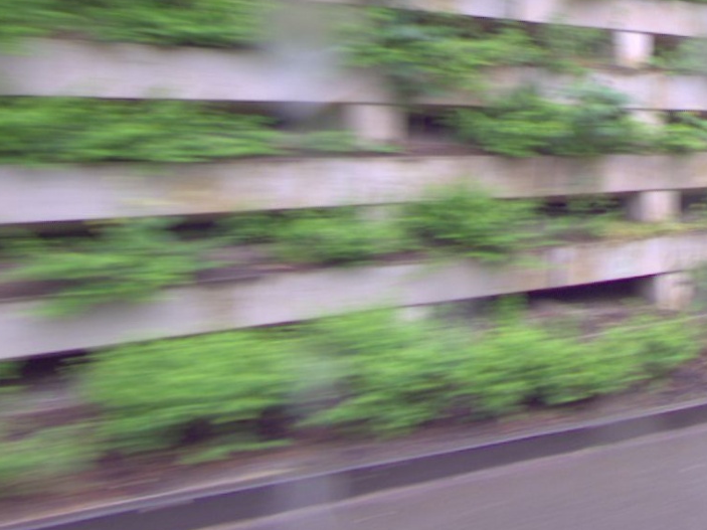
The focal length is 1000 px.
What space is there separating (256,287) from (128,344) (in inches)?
27.4

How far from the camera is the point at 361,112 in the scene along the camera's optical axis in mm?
6109

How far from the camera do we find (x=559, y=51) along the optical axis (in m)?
6.69

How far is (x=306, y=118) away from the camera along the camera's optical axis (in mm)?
6335

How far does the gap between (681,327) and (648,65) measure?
1937 mm

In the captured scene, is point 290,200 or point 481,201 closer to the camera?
point 290,200

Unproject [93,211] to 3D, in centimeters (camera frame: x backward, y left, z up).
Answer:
(-523, 124, 26)

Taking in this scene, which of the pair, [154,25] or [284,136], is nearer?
[154,25]

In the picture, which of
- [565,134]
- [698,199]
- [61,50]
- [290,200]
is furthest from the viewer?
[698,199]

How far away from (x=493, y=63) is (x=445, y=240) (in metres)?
1.22

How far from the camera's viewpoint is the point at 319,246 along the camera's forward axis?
18.9 feet

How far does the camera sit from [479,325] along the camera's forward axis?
21.0 feet

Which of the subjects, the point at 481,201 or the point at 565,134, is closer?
the point at 481,201

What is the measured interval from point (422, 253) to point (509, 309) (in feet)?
2.34

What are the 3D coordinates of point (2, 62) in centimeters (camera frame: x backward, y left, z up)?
(-510, 163, 93)

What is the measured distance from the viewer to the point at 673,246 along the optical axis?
7.00 metres

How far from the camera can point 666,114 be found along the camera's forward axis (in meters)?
7.52

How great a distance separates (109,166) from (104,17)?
0.79m

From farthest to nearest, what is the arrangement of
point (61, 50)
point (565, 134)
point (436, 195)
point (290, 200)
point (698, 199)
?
point (698, 199) → point (565, 134) → point (436, 195) → point (290, 200) → point (61, 50)

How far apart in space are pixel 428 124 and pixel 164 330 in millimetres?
2298

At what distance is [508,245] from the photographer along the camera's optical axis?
6.12 metres

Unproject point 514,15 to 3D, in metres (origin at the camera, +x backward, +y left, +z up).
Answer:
(-6.76, -1.11, 1.66)

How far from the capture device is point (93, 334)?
512cm
